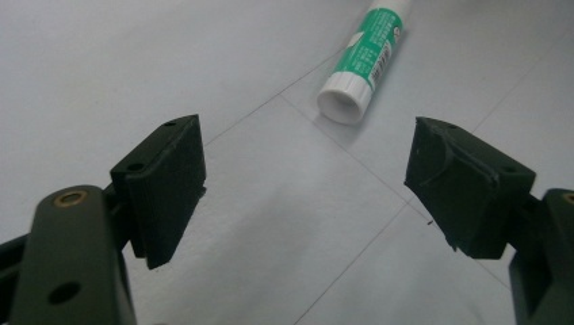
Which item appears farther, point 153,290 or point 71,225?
point 153,290

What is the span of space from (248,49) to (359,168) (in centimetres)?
10.7

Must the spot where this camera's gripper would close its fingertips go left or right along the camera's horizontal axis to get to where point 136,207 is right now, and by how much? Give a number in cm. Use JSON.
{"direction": "left", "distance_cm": 4.2}

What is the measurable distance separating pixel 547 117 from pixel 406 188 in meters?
0.10

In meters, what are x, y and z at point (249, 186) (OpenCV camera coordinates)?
(-0.018, 0.012, 0.145)

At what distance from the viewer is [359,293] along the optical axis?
12.1 cm

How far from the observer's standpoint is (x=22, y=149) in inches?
6.13

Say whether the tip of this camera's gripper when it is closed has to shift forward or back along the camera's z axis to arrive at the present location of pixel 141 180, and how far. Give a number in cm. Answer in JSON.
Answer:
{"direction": "back", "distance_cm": 3.8}

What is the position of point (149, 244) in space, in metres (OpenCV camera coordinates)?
(-0.036, 0.021, 0.077)

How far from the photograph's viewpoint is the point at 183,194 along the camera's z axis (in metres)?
0.09

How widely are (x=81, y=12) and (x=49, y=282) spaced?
232 mm

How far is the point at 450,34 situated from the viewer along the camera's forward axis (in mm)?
195

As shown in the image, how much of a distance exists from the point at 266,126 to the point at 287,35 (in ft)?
0.24

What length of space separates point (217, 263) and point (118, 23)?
0.605 feet

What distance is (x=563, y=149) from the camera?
0.15 meters

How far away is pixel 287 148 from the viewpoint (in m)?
0.15

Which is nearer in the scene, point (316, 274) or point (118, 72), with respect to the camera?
point (316, 274)

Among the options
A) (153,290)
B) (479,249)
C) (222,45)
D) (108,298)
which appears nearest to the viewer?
(108,298)

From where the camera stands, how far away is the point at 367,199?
141mm

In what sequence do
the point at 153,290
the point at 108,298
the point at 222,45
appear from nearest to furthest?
the point at 108,298 < the point at 153,290 < the point at 222,45

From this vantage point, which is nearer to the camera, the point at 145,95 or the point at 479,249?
the point at 479,249

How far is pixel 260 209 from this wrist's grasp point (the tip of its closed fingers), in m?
0.04

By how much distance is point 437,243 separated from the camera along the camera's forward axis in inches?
5.14

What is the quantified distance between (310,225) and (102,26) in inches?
7.86

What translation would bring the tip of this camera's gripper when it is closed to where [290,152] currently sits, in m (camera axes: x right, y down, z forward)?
(-0.003, -0.001, 0.047)

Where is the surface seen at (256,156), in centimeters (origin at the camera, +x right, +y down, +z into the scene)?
(-1.6, -0.3, 15.3)

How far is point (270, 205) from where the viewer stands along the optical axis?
14.0 cm
